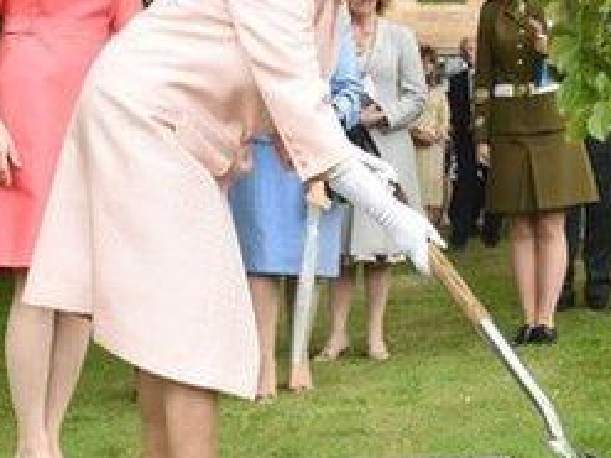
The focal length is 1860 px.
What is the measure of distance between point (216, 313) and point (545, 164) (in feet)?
17.5

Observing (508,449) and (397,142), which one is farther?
(397,142)

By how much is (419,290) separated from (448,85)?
27.4 ft

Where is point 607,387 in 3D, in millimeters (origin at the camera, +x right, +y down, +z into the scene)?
(1288, 678, 7875)

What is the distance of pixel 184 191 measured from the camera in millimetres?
4976

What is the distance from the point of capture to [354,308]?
13086mm

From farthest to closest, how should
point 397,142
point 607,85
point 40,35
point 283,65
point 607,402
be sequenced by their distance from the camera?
point 397,142
point 607,402
point 40,35
point 283,65
point 607,85

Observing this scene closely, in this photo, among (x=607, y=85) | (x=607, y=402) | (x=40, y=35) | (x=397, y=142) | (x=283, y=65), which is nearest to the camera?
(x=607, y=85)

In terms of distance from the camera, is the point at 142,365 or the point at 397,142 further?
the point at 397,142

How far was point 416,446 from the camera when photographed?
265 inches

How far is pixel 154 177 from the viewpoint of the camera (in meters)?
4.97

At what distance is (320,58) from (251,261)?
3688mm

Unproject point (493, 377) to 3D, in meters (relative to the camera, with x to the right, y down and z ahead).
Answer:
(0.87, 0.69, 8.56)

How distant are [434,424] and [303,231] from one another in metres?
1.83

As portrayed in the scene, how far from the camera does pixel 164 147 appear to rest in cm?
499

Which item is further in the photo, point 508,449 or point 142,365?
point 508,449

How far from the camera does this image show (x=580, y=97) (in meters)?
3.71

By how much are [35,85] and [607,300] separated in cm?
612

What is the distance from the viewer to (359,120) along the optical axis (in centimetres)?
972

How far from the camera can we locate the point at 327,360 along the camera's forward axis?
10.0m

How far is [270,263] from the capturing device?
863cm

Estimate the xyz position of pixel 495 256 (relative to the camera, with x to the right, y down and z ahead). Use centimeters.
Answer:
(183, 26, 1779)

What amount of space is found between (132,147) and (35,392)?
55.0 inches
